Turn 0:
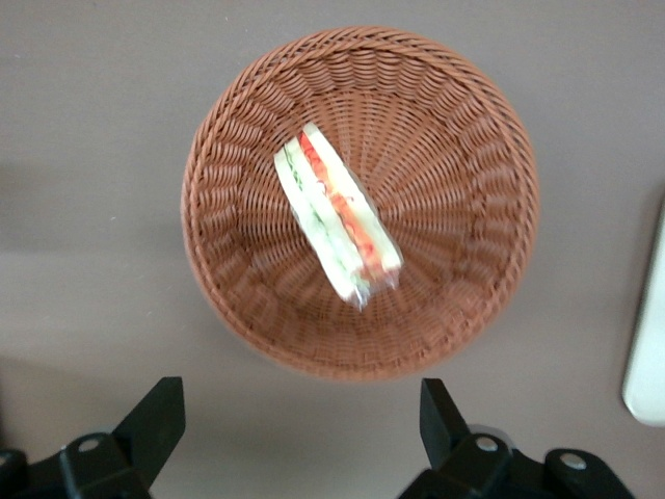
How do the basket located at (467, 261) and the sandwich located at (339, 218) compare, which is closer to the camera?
sandwich
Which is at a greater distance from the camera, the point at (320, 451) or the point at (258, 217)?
point at (320, 451)
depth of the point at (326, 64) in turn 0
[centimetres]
31.2
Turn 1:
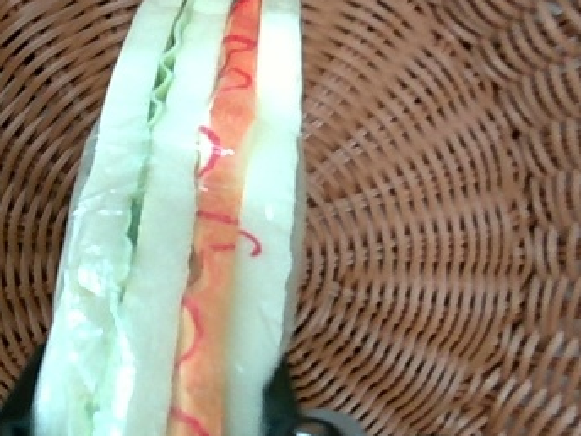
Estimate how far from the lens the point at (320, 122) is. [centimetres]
22.0
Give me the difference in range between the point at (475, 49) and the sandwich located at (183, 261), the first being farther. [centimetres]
7.9
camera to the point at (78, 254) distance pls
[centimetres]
14.0
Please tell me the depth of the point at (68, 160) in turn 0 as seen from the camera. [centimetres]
36.8
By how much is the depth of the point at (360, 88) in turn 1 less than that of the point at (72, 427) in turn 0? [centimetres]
21.7
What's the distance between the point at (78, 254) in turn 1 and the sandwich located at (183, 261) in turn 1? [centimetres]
2.3
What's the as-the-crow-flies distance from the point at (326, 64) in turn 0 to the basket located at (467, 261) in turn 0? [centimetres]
21.1
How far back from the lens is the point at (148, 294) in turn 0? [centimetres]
40.1
